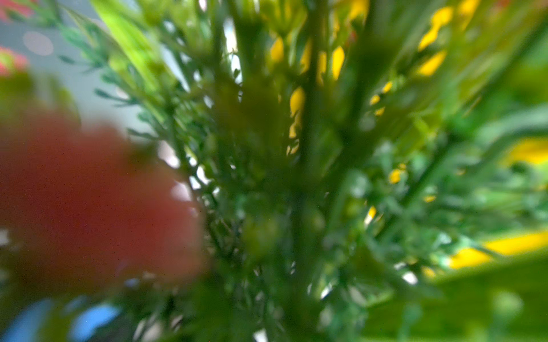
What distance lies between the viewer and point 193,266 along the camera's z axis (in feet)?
0.265

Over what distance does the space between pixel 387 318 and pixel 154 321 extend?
0.086m

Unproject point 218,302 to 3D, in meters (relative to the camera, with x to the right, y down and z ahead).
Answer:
(-0.022, 0.049, 0.073)

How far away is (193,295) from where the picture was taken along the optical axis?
7.8cm

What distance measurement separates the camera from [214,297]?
7.4 centimetres

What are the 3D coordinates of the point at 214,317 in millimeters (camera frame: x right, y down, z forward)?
(-22, 51, 68)

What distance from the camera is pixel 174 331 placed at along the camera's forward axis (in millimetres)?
64

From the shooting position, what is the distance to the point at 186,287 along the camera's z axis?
0.251 ft

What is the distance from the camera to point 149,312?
0.245 ft

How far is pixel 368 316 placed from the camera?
6.2cm

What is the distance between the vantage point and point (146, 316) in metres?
0.074

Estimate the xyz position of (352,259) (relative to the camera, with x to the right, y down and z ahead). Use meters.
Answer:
(0.027, 0.032, 0.069)

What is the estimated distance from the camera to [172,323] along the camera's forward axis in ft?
0.205
